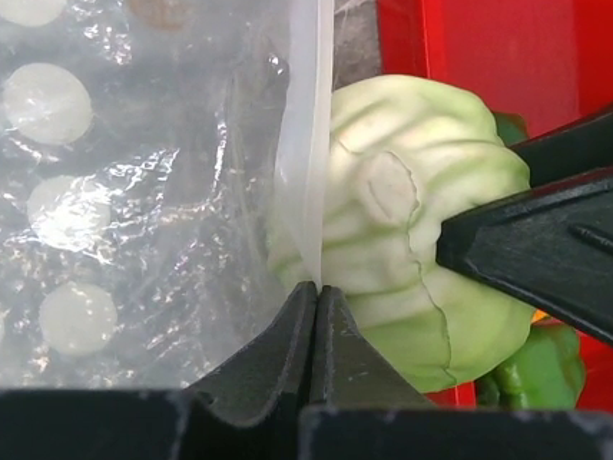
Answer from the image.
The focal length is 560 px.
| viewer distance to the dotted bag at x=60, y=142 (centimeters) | 29 |
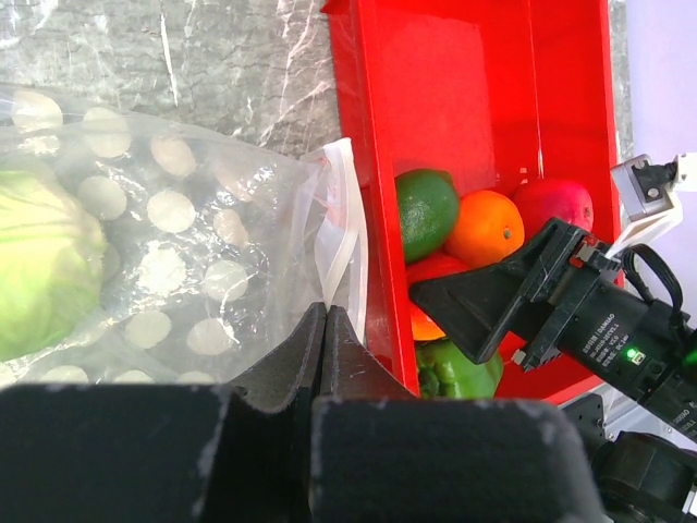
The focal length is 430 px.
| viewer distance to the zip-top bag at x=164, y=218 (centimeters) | 30 |
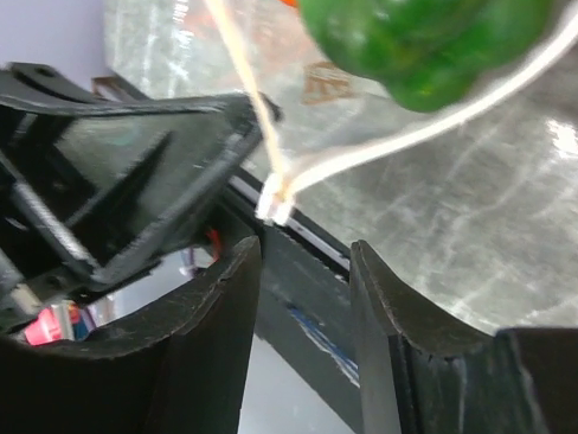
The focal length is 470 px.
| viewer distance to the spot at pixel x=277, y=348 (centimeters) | 43 |
